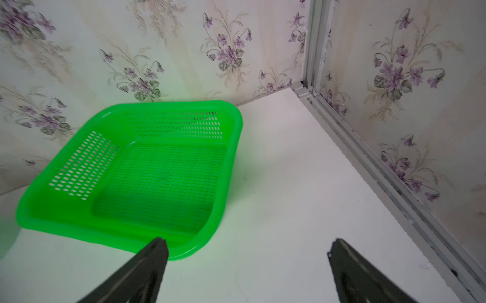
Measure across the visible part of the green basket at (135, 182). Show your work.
Actual size ~ 28.2 cm
Edges: (112, 247), (144, 103)
Apparent size = sqrt((144 - 112)**2 + (247 - 103)**2) = 148 px
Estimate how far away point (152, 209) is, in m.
0.345
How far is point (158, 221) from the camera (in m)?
0.330
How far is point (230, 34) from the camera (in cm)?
39.0
